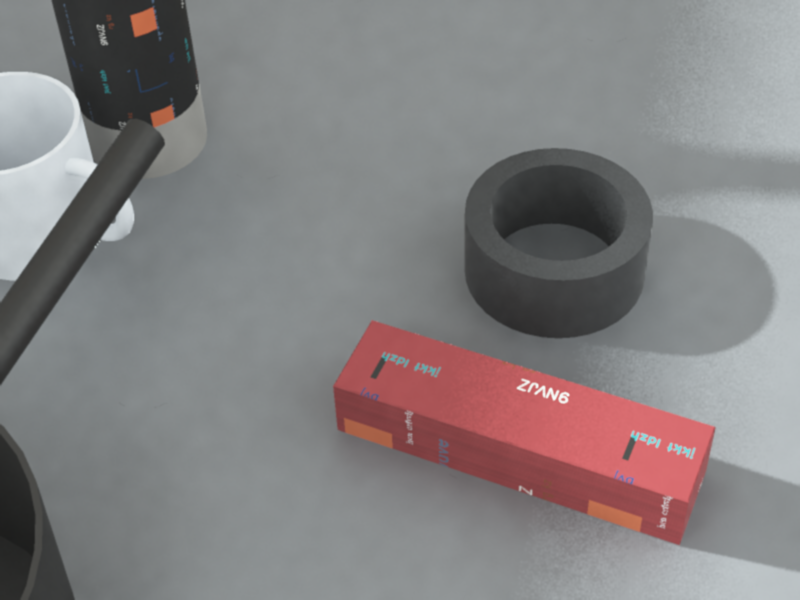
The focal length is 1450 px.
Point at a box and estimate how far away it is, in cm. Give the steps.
Pixel: (525, 430)
Endpoints: (343, 368), (699, 486)
Apparent span = sqrt((699 - 343)**2 + (486 - 368)**2) = 375 px
Real span ~ 18.9 cm
Depth = focal length * real span / apparent span = 1450 * 18.9 / 375 = 73.1 cm
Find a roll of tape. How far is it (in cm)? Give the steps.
Pixel: (564, 201)
Endpoints: (465, 241), (649, 244)
Apparent span = sqrt((649 - 465)**2 + (244 - 241)**2) = 184 px
Real span ~ 10.1 cm
Depth = focal length * real span / apparent span = 1450 * 10.1 / 184 = 79.6 cm
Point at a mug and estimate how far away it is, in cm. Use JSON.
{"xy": [48, 178], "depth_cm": 80.5}
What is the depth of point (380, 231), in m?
0.869
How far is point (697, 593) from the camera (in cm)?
69.9
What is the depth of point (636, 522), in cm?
71.8
